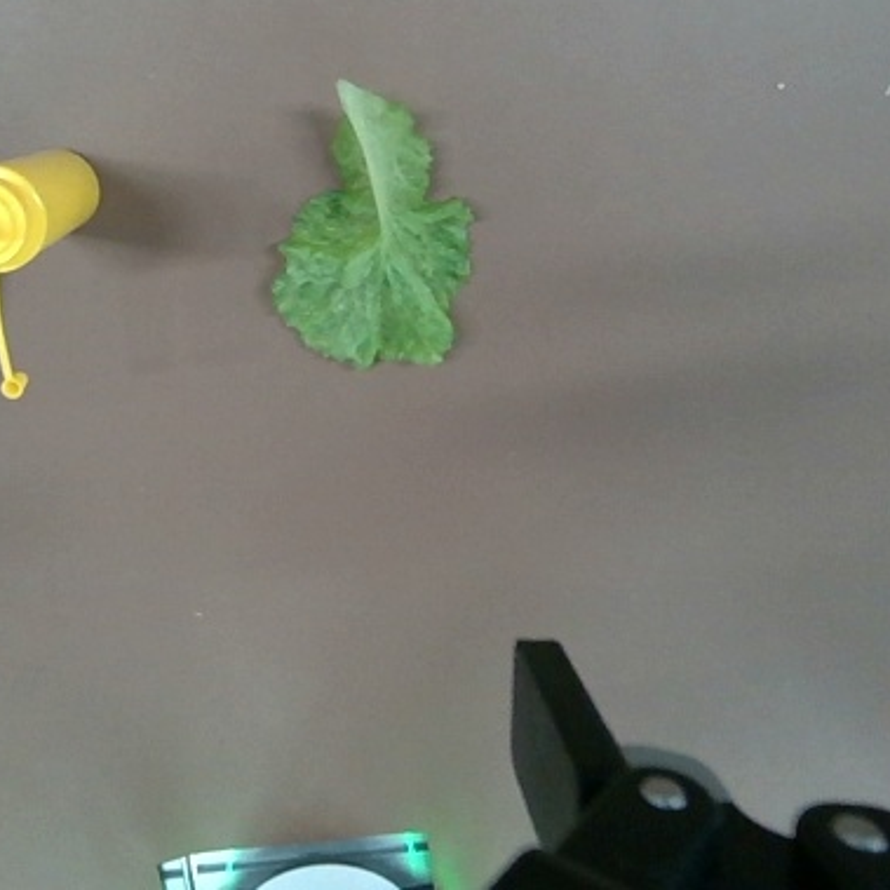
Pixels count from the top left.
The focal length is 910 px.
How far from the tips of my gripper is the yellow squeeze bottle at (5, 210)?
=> Approx. 27.3 centimeters.
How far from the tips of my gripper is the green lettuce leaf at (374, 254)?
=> Approx. 37.6 centimeters.
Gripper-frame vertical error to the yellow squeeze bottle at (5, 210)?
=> Up by 8.4 centimeters.
